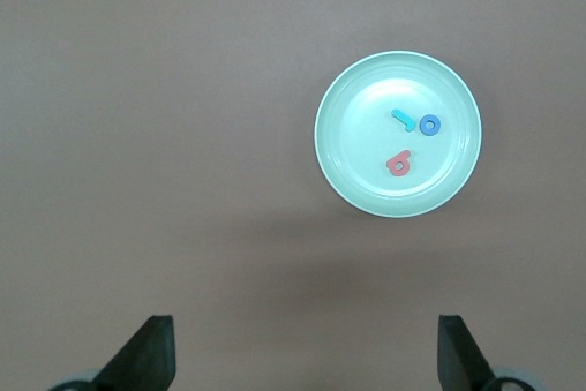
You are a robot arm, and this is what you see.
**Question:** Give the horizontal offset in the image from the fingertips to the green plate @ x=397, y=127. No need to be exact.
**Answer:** right: 8 centimeters

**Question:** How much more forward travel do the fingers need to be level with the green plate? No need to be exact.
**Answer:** about 39 centimeters

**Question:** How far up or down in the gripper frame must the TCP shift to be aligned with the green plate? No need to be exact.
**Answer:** up: 6 centimeters

